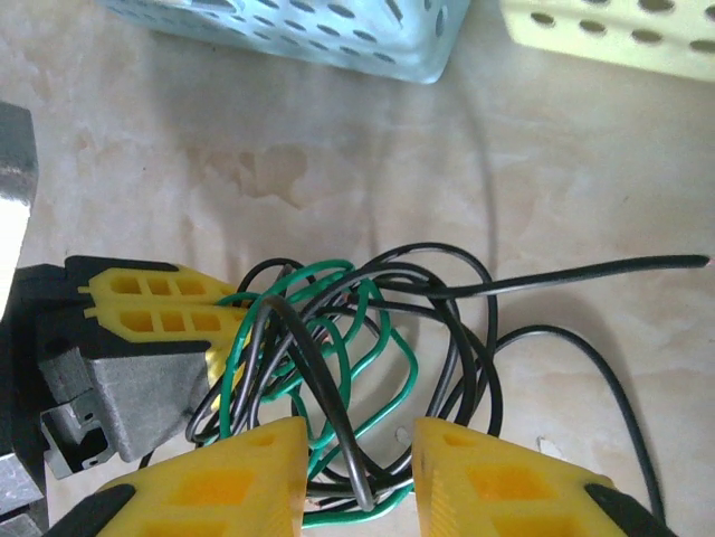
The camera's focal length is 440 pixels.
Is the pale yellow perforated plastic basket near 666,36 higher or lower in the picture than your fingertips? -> Higher.
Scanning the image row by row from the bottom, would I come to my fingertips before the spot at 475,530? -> No.
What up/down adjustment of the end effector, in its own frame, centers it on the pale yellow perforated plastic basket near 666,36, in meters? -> Up by 0.079 m.
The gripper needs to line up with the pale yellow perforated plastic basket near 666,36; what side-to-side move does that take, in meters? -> Right by 0.083 m.
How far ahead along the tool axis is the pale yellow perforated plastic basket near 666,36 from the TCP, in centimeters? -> Approx. 6.4 cm.
